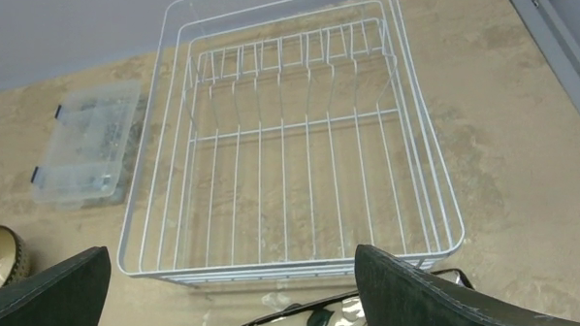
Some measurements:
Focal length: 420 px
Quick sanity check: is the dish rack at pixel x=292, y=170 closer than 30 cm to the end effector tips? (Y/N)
N
